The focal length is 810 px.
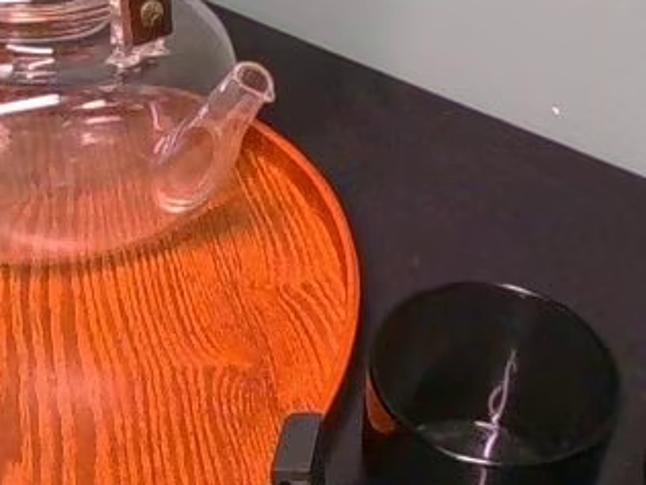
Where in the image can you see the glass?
[491, 387]

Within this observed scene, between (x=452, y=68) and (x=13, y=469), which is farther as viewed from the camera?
(x=452, y=68)

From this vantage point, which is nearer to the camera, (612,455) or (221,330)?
(612,455)

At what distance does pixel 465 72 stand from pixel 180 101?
0.209 meters

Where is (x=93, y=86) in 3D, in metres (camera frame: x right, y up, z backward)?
(-0.076, 0.053, -0.283)

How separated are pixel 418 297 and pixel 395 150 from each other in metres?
0.191

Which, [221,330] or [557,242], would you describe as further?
[557,242]

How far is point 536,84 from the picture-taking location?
1.385ft

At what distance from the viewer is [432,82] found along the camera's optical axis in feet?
1.544

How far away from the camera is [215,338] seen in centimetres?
28.7

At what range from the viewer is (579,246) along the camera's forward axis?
34.0 cm

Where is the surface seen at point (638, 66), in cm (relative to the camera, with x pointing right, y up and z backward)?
(15.6, 8.7, -37.7)

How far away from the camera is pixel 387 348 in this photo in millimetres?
218

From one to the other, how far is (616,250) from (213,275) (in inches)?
6.67

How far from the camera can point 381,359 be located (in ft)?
0.701

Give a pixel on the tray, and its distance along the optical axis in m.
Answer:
[5, 471], 0.244 m

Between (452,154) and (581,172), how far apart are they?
6.5 centimetres

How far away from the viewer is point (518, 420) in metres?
0.248

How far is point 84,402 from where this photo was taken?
0.265 m
